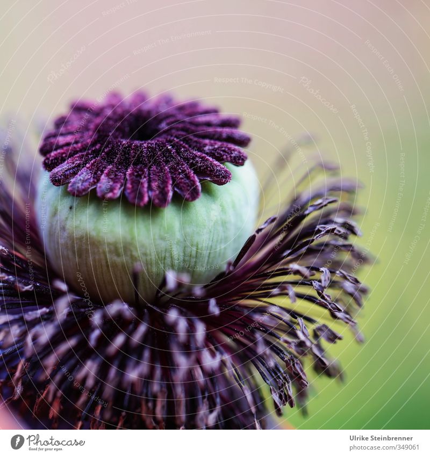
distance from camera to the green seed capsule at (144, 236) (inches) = 3.2
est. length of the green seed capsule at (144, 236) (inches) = 0.9
